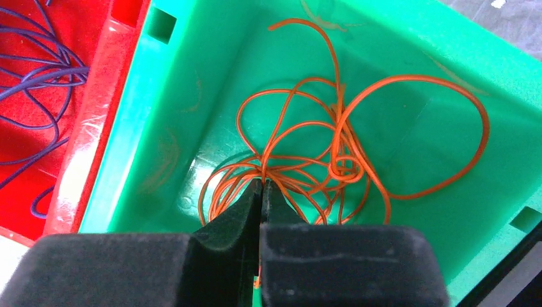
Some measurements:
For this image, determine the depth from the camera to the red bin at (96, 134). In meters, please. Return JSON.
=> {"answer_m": 0.077}
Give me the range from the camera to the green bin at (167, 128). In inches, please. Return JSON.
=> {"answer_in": 3.5}
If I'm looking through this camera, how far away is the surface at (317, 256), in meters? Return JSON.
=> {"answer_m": 0.031}
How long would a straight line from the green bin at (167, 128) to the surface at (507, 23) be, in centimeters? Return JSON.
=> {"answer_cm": 16.2}
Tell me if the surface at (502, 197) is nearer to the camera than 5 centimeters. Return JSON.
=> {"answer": false}
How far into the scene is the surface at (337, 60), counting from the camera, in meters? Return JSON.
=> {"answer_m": 0.138}
